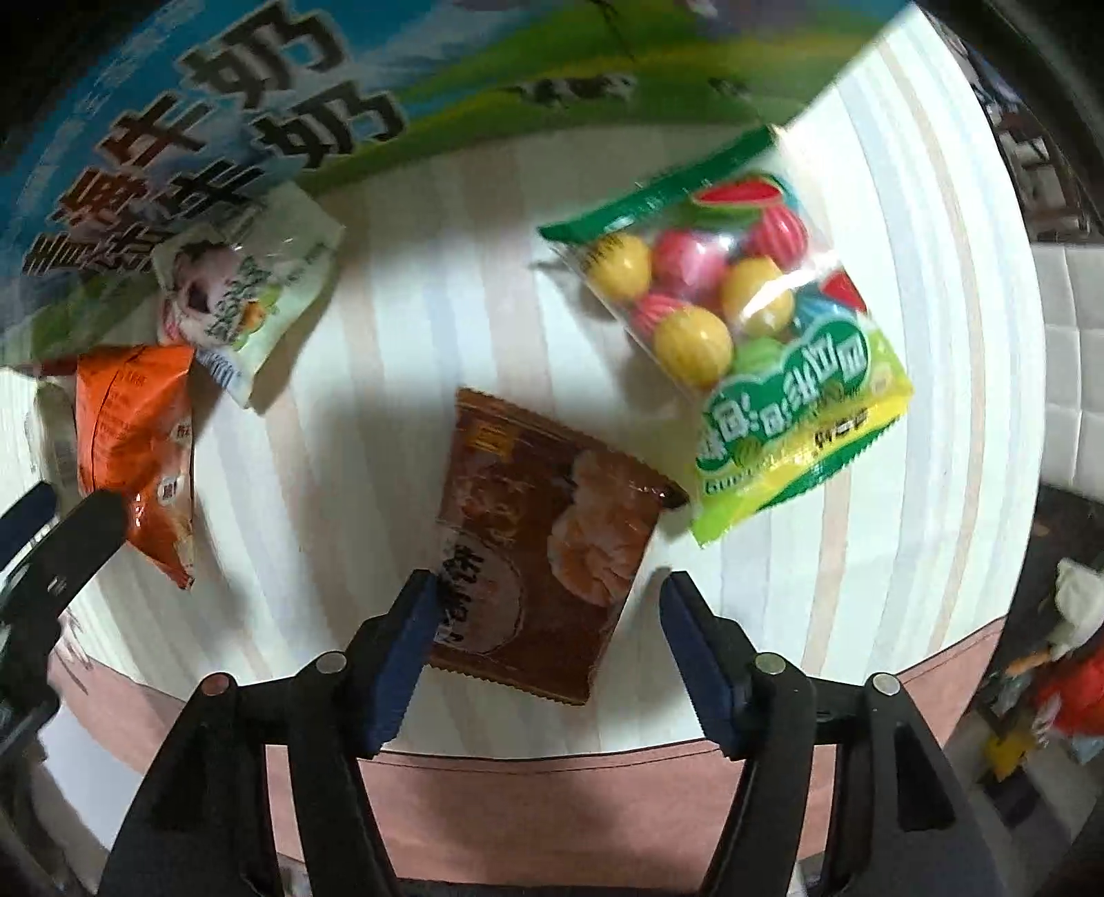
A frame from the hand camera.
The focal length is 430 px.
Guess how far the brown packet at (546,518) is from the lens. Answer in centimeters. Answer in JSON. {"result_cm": 10.0}
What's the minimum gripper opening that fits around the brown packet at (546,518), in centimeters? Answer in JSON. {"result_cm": 5.1}
